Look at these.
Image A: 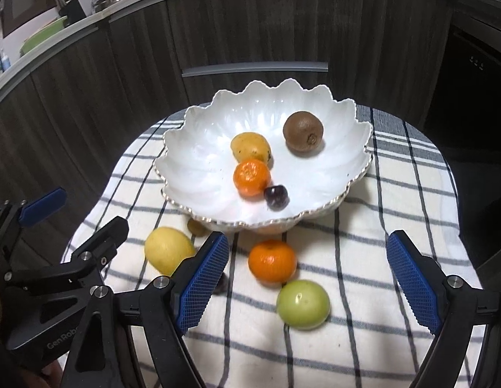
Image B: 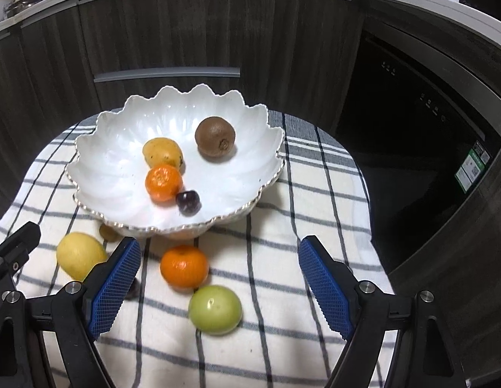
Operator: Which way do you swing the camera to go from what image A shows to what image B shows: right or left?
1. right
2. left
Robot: 1.
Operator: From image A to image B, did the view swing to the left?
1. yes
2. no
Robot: 2.
